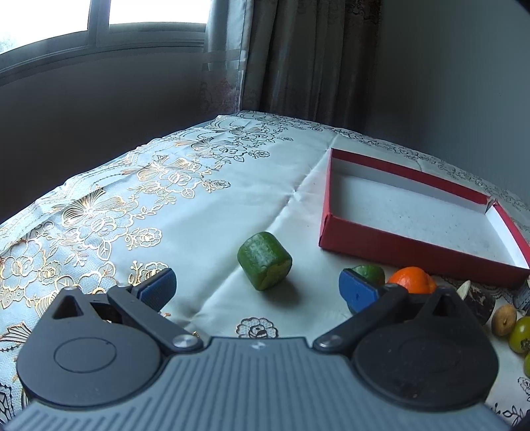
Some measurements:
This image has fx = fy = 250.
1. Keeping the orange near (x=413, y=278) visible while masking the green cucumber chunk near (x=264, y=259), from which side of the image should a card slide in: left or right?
left
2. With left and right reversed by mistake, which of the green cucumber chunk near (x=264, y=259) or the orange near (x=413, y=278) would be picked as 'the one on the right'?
the green cucumber chunk
